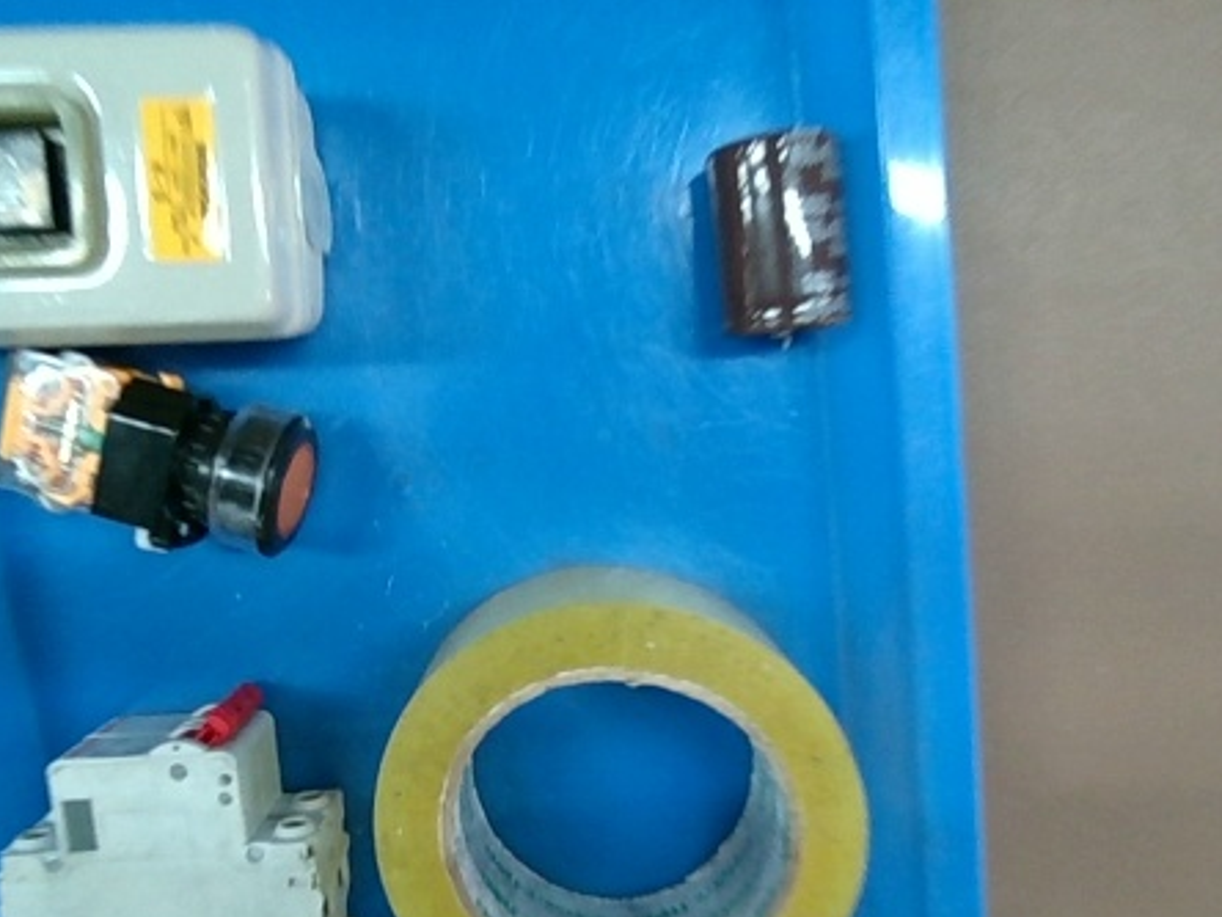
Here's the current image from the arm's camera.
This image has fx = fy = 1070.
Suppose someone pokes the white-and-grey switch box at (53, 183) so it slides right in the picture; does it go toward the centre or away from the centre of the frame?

toward the centre

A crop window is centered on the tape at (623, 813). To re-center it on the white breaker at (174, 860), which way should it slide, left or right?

left

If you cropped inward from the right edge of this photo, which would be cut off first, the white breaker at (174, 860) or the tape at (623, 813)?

the tape

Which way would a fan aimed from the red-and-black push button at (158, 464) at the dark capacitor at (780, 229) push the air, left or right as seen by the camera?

right

